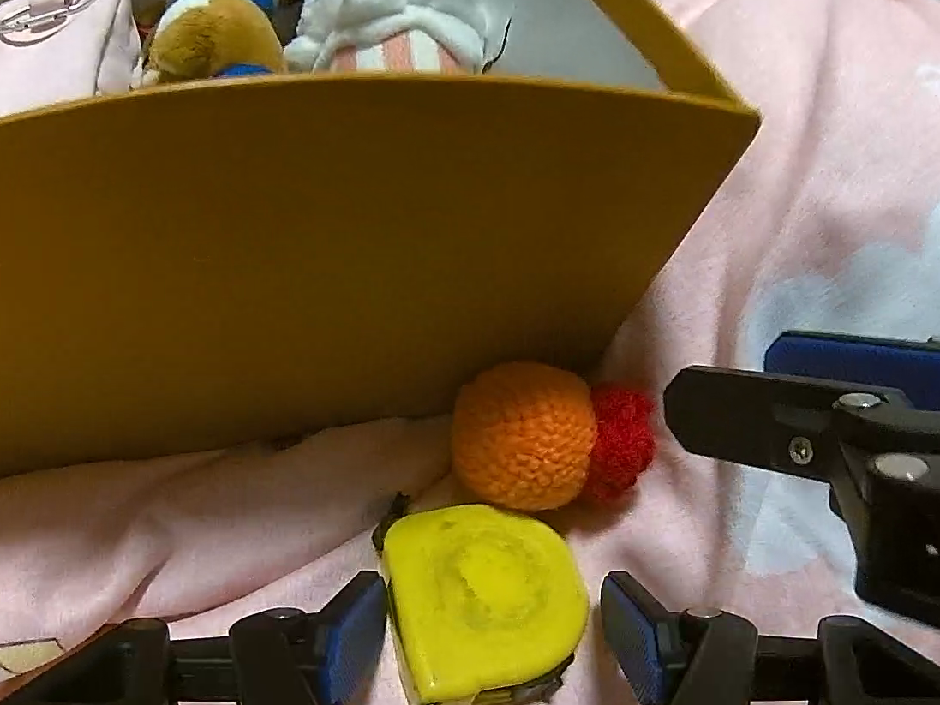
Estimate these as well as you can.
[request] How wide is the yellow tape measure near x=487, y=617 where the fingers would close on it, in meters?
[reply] 0.048
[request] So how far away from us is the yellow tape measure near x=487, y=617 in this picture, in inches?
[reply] 5.6
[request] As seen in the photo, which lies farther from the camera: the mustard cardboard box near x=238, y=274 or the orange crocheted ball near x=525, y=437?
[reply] orange crocheted ball
